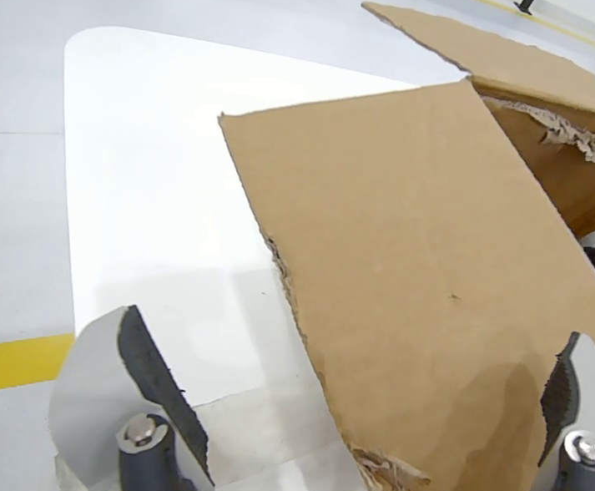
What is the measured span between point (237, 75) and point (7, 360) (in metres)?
0.784

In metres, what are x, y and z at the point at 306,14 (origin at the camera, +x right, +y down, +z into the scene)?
(0.050, -1.075, 2.069)

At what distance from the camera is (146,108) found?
0.361m

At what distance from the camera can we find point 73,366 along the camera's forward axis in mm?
94

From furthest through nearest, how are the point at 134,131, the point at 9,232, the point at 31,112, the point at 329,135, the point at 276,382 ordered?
the point at 31,112 → the point at 9,232 → the point at 134,131 → the point at 276,382 → the point at 329,135

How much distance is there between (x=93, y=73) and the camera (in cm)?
36.8

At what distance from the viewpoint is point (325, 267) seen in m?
0.131

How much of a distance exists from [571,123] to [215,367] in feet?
0.894

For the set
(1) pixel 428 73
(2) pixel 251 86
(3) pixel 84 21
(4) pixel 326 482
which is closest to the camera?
(4) pixel 326 482

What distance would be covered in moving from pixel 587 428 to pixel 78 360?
117 millimetres

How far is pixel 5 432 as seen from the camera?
770mm

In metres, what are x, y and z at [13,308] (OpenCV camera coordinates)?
(-0.601, 0.135, 0.918)

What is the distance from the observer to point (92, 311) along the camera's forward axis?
244 mm

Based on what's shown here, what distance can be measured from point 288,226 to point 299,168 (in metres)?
0.025

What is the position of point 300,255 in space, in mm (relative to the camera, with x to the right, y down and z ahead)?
(1, 3, 133)

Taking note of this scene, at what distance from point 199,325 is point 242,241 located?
74mm

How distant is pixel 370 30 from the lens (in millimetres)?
2203

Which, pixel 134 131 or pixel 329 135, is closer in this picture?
pixel 329 135

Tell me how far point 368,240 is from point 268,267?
0.558 ft

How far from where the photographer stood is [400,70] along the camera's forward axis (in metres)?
2.058

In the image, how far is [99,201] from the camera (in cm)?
29.3

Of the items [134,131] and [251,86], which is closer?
[134,131]

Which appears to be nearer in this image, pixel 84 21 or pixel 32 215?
pixel 32 215
